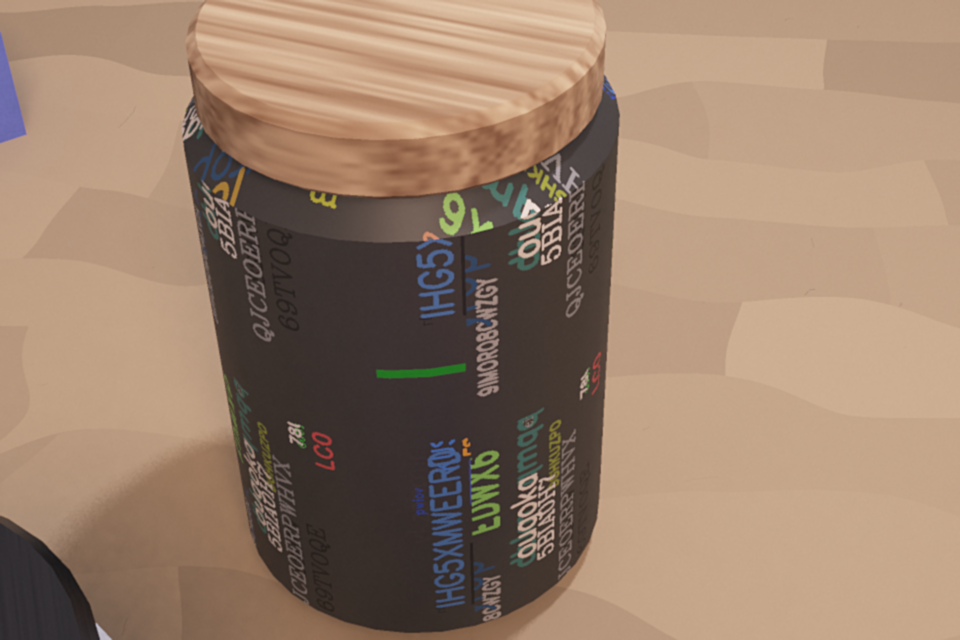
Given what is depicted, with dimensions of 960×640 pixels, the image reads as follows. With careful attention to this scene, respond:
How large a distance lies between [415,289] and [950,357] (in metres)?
0.19

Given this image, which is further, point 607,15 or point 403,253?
point 607,15

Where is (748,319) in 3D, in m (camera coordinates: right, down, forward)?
(0.072, 0.000, 0.395)

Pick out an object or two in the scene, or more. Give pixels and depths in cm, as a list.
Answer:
- jar (409,291): 24.9 cm

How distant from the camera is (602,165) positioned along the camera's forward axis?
260 millimetres

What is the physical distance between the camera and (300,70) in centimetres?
24.6

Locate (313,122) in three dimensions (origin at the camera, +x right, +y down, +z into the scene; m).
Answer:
(-0.027, -0.032, 0.235)

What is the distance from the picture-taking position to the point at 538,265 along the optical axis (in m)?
0.26

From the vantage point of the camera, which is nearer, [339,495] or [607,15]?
[339,495]

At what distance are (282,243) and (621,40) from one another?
0.29m

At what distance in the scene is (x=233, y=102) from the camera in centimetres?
24.2

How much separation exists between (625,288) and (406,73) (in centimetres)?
17.2

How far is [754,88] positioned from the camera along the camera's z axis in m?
0.49

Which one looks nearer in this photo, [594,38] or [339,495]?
[594,38]

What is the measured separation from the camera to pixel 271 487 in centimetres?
29.8

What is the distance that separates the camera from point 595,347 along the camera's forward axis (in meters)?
0.29

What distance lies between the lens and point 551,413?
28.3cm

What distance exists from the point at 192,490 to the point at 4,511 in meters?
0.04
